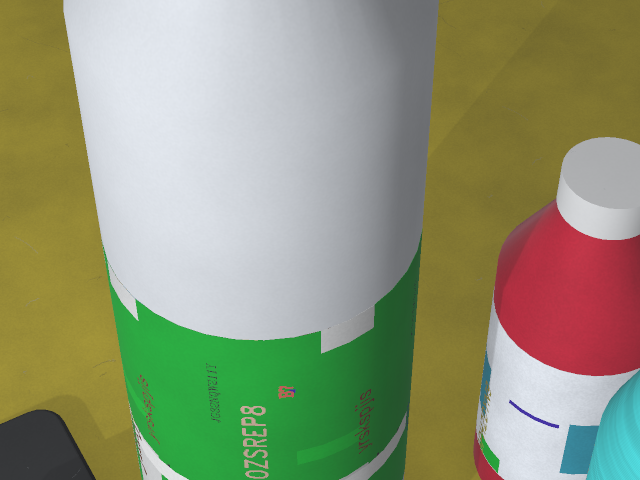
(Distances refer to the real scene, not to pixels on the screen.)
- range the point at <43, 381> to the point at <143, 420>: 13.8 cm.
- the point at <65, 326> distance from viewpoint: 56.7 cm.
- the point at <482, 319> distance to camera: 56.9 cm.
